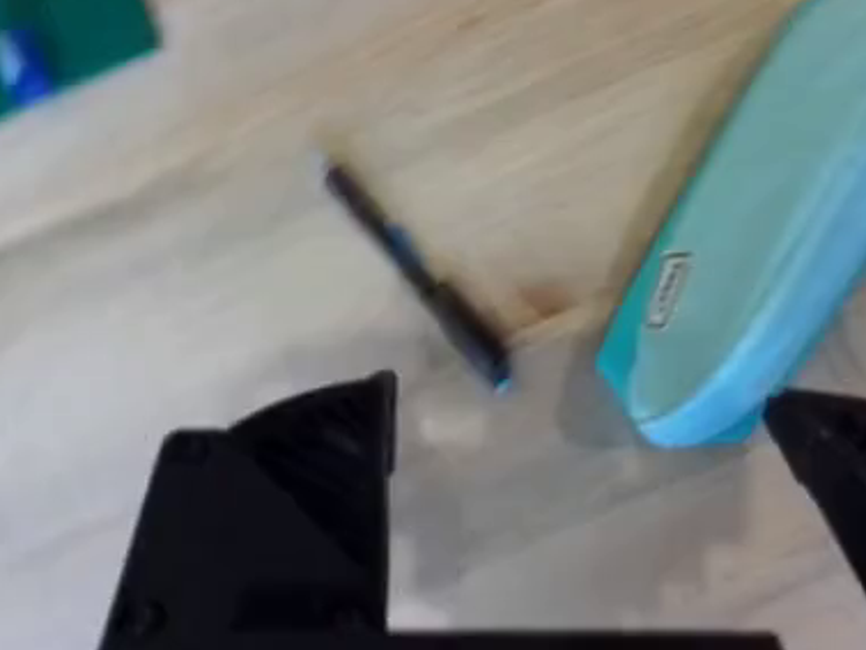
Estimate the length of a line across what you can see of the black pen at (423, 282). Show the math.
Real span ≈ 13.2 cm
Endpoints: (322, 169), (510, 378)
Span in pixels = √((510 − 322)² + (378 − 169)²) = 281 px
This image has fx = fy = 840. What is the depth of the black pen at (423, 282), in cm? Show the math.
Depth = focal length × real span ÷ span in pixels = 840 × 13.2 ÷ 281 = 39.5 cm
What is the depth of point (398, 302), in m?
0.399
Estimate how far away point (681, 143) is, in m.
0.398
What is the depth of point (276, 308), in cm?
40.2
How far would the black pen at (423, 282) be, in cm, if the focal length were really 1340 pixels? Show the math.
Depth = focal length × real span ÷ span in pixels = 1340 × 13.2 ÷ 281 = 62.9 cm
